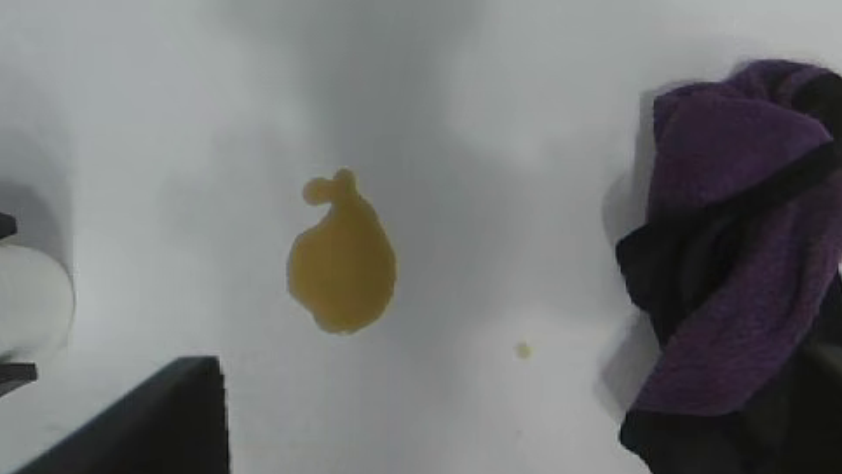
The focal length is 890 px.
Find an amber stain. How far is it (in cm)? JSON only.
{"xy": [342, 260], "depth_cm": 32.2}
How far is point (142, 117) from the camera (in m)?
0.353
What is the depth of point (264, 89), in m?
0.337
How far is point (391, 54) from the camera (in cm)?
32.2
